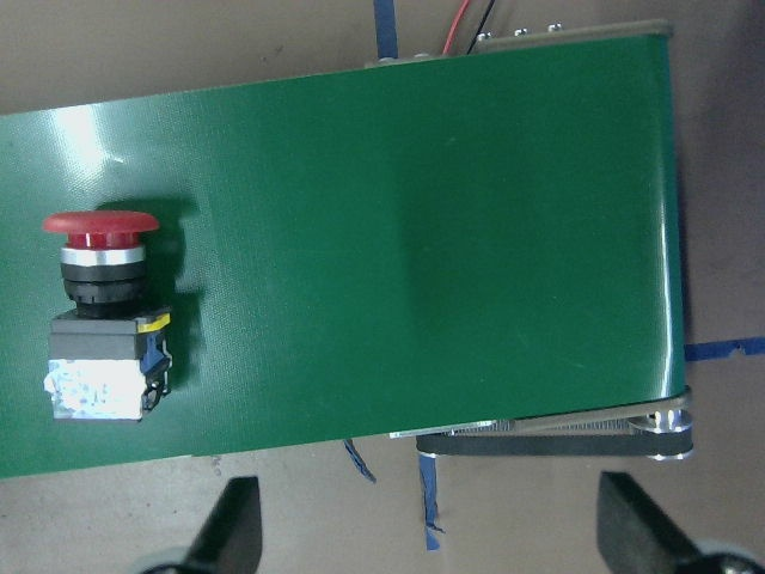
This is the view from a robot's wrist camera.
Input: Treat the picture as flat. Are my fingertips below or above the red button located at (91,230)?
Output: below
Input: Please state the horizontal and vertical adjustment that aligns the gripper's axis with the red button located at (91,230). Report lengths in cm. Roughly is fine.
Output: 12 left, then 8 up
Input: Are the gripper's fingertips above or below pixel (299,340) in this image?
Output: below
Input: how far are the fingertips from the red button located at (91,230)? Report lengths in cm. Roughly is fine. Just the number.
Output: 15
